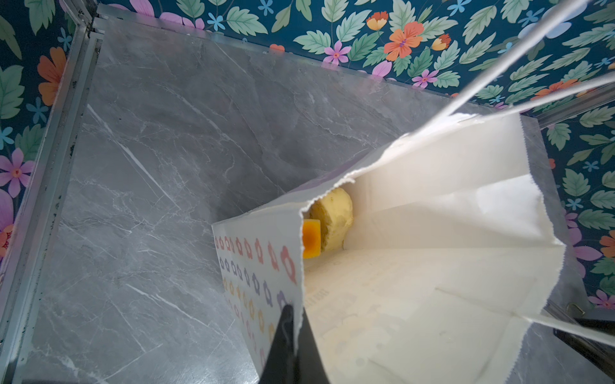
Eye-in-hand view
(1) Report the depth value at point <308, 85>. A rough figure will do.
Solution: 45 centimeters
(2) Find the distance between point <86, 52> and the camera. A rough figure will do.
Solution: 37 centimeters
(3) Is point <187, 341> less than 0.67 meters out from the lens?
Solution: Yes
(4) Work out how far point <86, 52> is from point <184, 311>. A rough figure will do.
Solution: 44 centimeters
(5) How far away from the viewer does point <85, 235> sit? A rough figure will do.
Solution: 29 centimeters
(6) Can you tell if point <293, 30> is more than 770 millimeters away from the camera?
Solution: No
